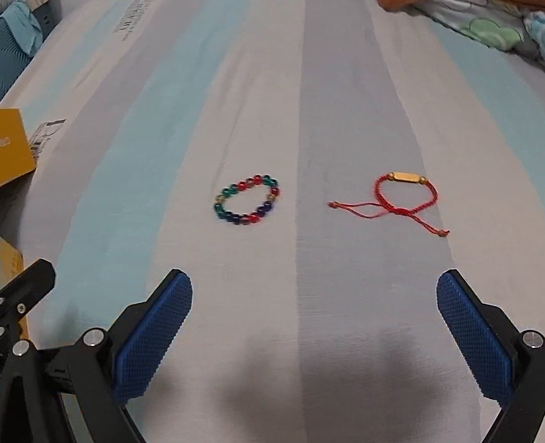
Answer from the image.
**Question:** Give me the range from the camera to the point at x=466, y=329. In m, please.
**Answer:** 0.080 metres.

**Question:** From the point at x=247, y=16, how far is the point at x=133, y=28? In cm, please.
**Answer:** 35.4 centimetres.

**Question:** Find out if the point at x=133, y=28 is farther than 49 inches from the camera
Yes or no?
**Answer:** No.

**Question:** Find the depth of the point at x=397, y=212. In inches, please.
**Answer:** 11.2 inches.

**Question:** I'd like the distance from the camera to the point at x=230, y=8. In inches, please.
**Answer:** 24.4 inches.

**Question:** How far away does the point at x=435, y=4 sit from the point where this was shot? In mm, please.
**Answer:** 481 millimetres.

